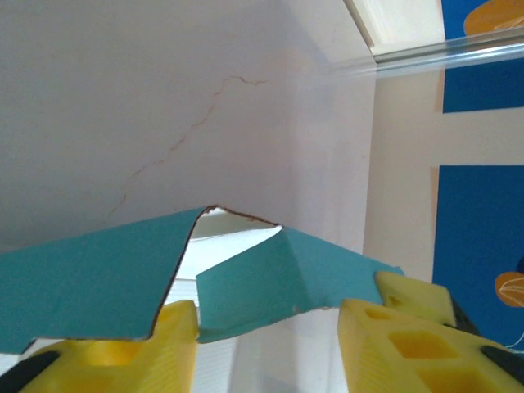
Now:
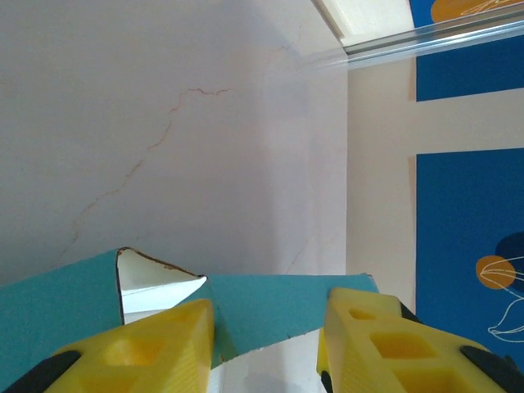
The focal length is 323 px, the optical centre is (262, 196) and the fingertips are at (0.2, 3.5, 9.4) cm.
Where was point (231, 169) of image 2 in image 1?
[263, 157]
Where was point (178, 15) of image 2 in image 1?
[225, 7]
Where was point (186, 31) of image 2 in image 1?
[232, 23]
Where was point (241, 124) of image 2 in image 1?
[275, 115]
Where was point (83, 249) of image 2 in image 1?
[129, 211]
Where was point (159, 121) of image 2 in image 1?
[203, 102]
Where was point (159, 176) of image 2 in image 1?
[199, 154]
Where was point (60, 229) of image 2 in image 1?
[111, 190]
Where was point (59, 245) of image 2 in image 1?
[110, 204]
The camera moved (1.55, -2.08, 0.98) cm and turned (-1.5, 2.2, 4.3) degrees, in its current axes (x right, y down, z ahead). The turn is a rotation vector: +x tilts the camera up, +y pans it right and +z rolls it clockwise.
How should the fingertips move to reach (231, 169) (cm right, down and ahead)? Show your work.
In image 1: (263, 157)
Lens distortion: small
With the camera's turn undone = (263, 157) rotated by (1.5, -2.2, -4.3) degrees = (247, 149)
Parallax in y = 149 − 169 = -20 px
Pixels from centre = 149 − 196 = -47 px
Depth = (focal length × move down − pixels from centre × move ahead) / parallax = (323 × (-2.08) − (-47) × 0.98) / (-20) = (-671.84 − (-46.06)) / (-20) = -625.78 / (-20) = 31.3 cm
Right of the camera = (x − centre x) × depth / focal length = (231 − 262) × 31.3 / 323 = -3.0 cm
Down from the camera = (y − centre y) × depth / focal length = (169 − 196) × 31.3 / 323 = -2.6 cm
Offset = (right, down, depth) − fingertips = (-3.0, -2.6, 31.3) − (0.2, 3.5, 9.4) = (-3.2, -6.1, 21.9) cm
Between the fingers? no
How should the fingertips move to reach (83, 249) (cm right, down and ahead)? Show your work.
In image 1: (129, 211)
Lens distortion: small
With the camera's turn undone = (129, 211) rotated by (1.5, -2.2, -4.3) degrees = (116, 213)
Parallax in y = 213 − 249 = -36 px
Pixels from centre = 213 − 196 = 17 px
Depth = (focal length × move down − pixels from centre × move ahead) / parallax = (323 × (-2.08) − 17 × 0.98) / (-36) = (-671.84 − 16.66) / (-36) = -688.5 / (-36) = 19.1 cm
Right of the camera = (x − centre x) × depth / focal length = (83 − 262) × 19.1 / 323 = -10.6 cm
Down from the camera = (y − centre y) × depth / focal length = (249 − 196) × 19.1 / 323 = 3.1 cm
Offset = (right, down, depth) − fingertips = (-10.6, 3.1, 19.1) − (0.2, 3.5, 9.4) = (-10.8, -0.4, 9.7) cm
Between the fingers? no
